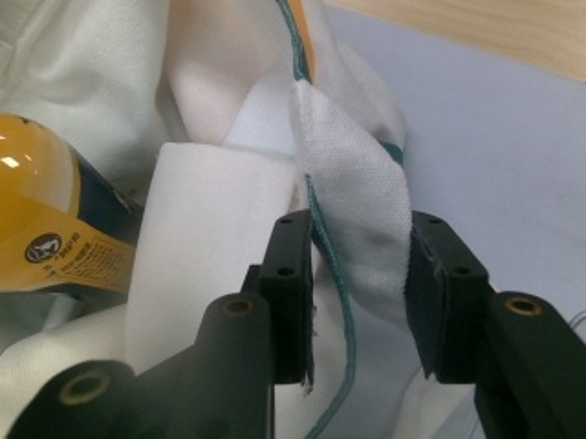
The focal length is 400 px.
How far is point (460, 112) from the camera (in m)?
0.250
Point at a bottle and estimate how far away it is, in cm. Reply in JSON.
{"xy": [37, 224], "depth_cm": 12.3}
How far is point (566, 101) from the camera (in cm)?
24.0
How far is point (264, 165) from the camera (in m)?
0.157
